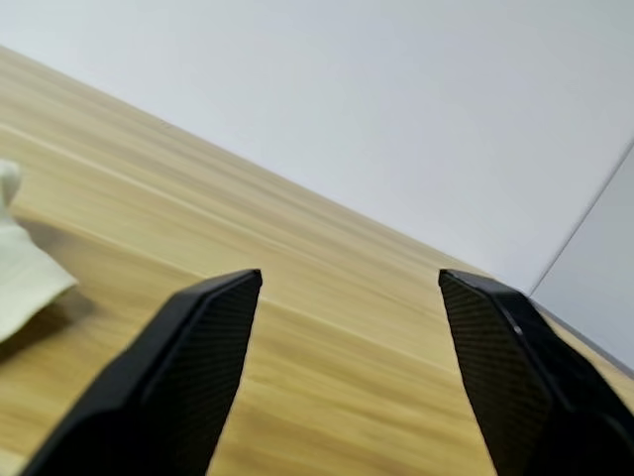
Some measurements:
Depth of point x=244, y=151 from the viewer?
Seen from the camera, point x=244, y=151 lies at a depth of 55.6 centimeters.
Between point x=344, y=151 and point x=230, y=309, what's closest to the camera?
Point x=344, y=151 and point x=230, y=309 differ in depth, and the closer of them is point x=230, y=309.
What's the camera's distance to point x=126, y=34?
Point x=126, y=34 appears at a camera distance of 48.3 centimeters.
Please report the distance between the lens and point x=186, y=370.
The camera sees point x=186, y=370 at a depth of 5.9 centimeters.
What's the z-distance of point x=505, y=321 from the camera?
The camera's distance to point x=505, y=321 comes out to 6.4 centimeters.
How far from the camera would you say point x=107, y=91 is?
The distance between the lens and point x=107, y=91 is 52.5 centimeters.
